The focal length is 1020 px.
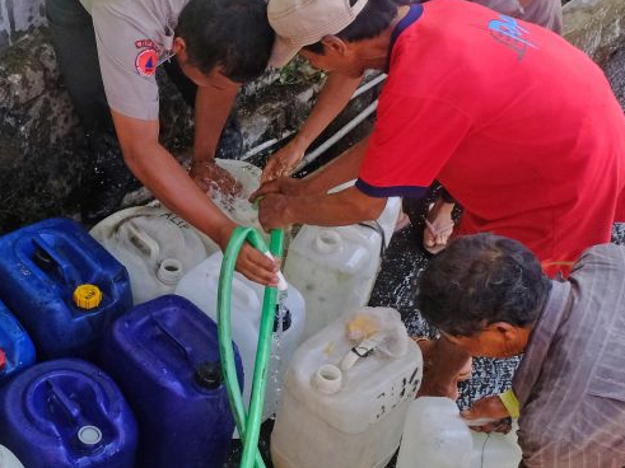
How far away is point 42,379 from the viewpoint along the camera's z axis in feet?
9.43

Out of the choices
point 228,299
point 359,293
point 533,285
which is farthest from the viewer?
point 359,293

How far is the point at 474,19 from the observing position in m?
3.01

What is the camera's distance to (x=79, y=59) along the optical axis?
12.0 feet

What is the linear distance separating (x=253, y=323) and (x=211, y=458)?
1.48 ft

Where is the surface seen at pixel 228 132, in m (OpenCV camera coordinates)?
(-0.37, -0.44, 4.45)

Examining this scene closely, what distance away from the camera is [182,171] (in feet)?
10.4

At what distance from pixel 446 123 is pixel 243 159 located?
5.77ft

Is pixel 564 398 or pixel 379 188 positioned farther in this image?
pixel 379 188

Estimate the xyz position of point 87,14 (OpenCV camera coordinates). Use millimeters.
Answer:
(-777, -759, 3518)

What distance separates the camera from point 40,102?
386 cm

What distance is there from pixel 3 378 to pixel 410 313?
5.70 ft

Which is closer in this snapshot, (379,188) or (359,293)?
(379,188)

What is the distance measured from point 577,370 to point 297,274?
1312 millimetres

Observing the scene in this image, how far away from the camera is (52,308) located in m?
3.08

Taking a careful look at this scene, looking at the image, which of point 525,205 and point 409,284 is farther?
point 409,284

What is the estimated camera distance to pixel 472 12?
3.05 metres

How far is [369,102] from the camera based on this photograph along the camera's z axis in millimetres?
4891

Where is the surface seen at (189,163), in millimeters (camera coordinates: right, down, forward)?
(-518, -297, 4292)

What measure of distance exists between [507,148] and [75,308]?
1358 mm

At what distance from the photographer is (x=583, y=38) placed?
562 centimetres

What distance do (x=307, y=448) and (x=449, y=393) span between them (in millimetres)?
718

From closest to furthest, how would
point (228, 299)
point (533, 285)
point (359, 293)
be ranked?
point (533, 285) → point (228, 299) → point (359, 293)
